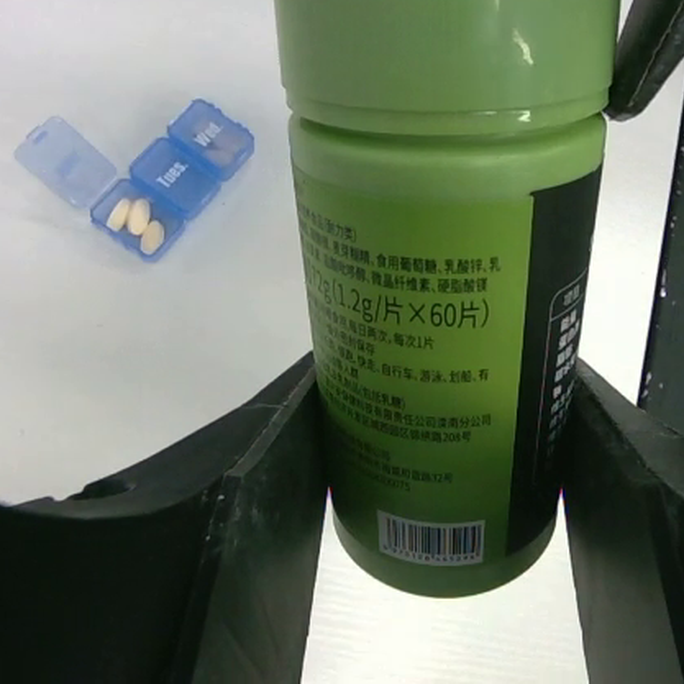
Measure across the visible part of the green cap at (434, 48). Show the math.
True size ~ 4.4 cm
Endpoints: (279, 48), (614, 48)
Size in the image = 614 - 279 = 335 px
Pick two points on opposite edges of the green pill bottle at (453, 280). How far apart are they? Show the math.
True size ~ 4.3 cm
Endpoints: (307, 280), (586, 280)
Size in the image = 586 - 307 = 279 px
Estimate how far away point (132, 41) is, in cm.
35.7
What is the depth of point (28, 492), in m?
0.30
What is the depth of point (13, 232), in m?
0.32
